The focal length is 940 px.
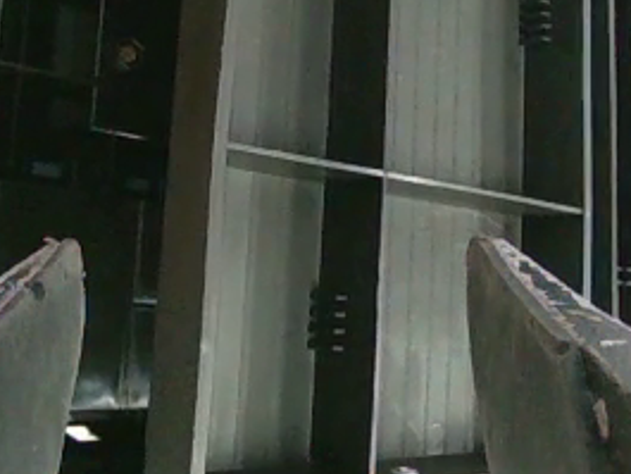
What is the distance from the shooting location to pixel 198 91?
8.96 inches

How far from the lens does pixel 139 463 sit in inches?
13.72

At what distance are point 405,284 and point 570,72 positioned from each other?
0.336ft

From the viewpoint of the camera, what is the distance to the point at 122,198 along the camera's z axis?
0.40 meters

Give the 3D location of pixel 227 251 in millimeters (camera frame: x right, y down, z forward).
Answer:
(-23, 3, 249)

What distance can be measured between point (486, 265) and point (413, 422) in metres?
0.16

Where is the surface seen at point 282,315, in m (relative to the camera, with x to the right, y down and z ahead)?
(-0.009, 0.021, 0.261)

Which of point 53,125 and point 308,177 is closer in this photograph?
point 308,177

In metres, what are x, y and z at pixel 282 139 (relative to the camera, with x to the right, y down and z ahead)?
(-0.009, -0.027, 0.259)

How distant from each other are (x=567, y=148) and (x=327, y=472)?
14.5 centimetres

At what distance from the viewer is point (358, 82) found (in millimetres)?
268

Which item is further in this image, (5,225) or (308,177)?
(5,225)

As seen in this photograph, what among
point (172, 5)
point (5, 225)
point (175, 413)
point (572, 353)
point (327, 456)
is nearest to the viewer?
point (572, 353)

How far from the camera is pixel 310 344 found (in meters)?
0.27

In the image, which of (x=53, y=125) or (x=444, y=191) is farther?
(x=53, y=125)

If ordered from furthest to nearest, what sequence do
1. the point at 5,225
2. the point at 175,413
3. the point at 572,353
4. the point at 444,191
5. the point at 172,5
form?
the point at 172,5, the point at 5,225, the point at 444,191, the point at 175,413, the point at 572,353

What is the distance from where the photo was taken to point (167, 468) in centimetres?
22.2

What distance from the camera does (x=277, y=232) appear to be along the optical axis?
0.856 ft

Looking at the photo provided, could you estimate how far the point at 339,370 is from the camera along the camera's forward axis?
262 millimetres

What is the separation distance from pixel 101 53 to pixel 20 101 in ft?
0.14

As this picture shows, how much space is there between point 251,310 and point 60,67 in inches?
7.19

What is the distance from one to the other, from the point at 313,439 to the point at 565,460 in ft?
0.56

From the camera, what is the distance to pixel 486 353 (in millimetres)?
136
